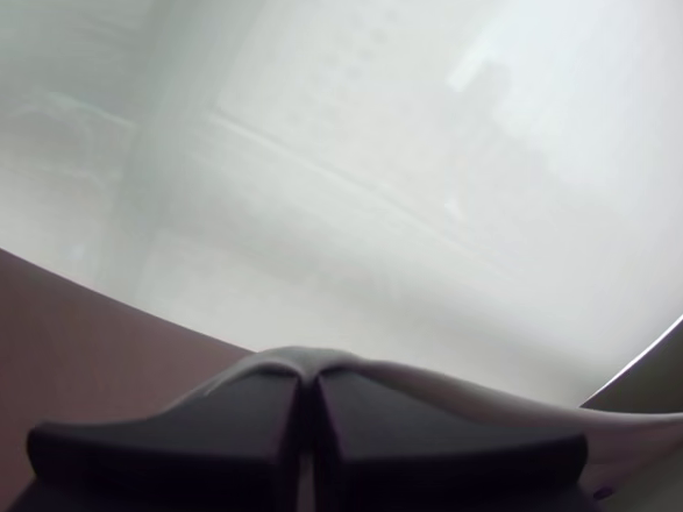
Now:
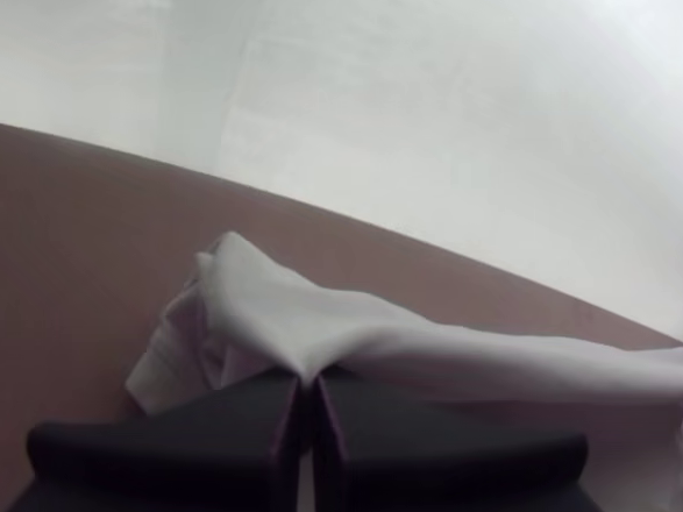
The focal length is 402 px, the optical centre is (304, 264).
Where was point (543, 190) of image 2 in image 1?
[344, 320]
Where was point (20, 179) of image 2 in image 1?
[47, 298]
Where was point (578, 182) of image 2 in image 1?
[369, 314]
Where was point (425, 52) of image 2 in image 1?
[257, 246]
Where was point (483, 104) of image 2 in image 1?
[293, 272]
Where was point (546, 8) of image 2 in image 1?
[326, 217]
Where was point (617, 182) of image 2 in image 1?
[400, 311]
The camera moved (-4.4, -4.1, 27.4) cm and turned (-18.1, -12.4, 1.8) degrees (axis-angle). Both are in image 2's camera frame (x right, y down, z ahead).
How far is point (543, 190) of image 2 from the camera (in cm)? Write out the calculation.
Same point in image 1: (344, 320)
Lens distortion: too large to triangulate
Depth ≈ 37.5 cm
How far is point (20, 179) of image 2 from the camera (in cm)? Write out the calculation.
Same point in image 1: (47, 298)
Lens distortion: too large to triangulate
Depth ≈ 19.8 cm
